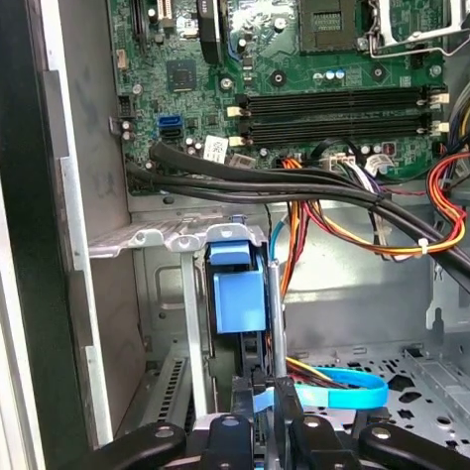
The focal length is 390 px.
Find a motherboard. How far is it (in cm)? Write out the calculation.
Location: (243, 80)
Edges: (116, 86), (443, 86)
Span in the image = 443 − 116 = 327 px
Real span ≈ 24.2 cm
Depth = focal length × real span / span in the image = 390 × 24.2 / 327 = 28.9 cm
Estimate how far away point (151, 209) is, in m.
0.31
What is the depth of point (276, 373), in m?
0.18
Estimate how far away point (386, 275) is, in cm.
33.3
